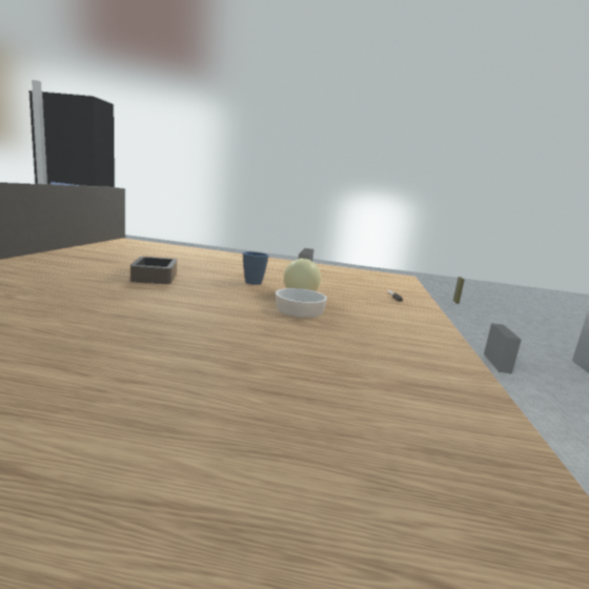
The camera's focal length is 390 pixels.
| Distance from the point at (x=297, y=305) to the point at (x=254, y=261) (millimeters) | 182 |
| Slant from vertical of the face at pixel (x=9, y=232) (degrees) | 0 |
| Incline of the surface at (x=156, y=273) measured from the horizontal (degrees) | 90 |
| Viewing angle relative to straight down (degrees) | 75 |
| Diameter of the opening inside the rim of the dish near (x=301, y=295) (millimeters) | 74 |
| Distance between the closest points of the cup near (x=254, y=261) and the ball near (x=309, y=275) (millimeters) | 53 |
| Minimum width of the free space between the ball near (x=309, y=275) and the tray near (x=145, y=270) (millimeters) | 194 |
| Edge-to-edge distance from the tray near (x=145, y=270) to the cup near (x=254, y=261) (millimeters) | 123 |
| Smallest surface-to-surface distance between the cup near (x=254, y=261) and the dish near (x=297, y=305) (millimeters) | 107 |
